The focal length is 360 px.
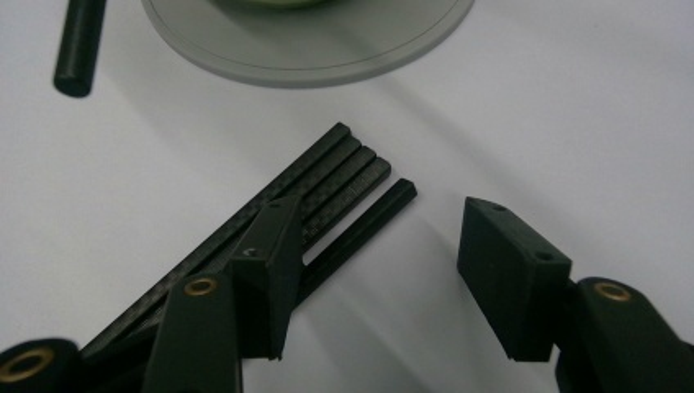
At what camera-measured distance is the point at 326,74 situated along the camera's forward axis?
13.8cm

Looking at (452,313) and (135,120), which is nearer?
(452,313)

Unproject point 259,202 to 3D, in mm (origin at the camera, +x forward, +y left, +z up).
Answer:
(117, 28, -2)

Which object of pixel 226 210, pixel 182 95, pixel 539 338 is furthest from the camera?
pixel 182 95

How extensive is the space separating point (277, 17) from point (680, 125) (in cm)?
16.1

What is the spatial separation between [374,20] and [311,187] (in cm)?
8.0

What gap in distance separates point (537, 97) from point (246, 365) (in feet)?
0.455

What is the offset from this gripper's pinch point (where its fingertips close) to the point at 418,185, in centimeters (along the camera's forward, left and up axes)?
(1.1, -1.6, 1.0)

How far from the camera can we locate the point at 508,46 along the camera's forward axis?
147mm

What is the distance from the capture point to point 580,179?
0.123m

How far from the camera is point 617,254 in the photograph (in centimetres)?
11.2

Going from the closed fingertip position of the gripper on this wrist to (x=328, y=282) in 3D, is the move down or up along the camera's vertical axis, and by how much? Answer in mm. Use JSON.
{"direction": "down", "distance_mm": 20}

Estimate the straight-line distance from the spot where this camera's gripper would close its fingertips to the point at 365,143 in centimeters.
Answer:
3.1

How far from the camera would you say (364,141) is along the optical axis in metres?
0.130

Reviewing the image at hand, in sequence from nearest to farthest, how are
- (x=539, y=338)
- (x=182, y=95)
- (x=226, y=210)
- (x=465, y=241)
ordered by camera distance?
1. (x=539, y=338)
2. (x=465, y=241)
3. (x=226, y=210)
4. (x=182, y=95)

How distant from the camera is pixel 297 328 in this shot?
106mm

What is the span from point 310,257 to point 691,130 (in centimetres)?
14.5

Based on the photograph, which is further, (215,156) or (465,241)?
(215,156)

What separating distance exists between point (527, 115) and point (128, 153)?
0.150 m

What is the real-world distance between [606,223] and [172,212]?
0.476ft

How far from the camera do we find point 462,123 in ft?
0.435

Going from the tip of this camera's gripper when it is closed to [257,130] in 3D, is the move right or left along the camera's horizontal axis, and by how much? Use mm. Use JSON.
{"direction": "left", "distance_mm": 42}

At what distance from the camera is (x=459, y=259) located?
0.361 feet

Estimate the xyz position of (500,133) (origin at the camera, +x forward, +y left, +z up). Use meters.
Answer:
(0.131, -0.057, 0.023)

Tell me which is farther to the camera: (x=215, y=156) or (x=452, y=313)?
(x=215, y=156)

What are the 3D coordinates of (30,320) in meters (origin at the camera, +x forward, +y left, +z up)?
(0.108, 0.097, -0.038)

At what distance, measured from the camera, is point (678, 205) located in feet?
0.388
